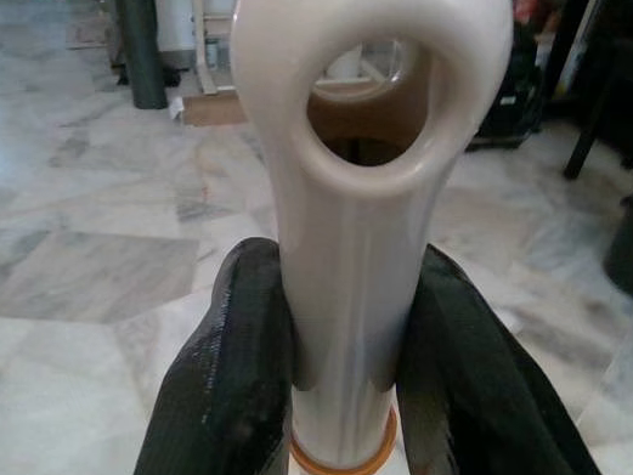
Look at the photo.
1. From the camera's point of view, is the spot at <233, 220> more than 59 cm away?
yes
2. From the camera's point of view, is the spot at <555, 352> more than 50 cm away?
yes
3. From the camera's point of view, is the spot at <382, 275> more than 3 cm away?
yes
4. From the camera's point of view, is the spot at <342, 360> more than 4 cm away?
yes
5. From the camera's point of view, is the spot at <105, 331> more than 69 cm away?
yes
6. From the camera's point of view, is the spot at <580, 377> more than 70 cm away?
yes
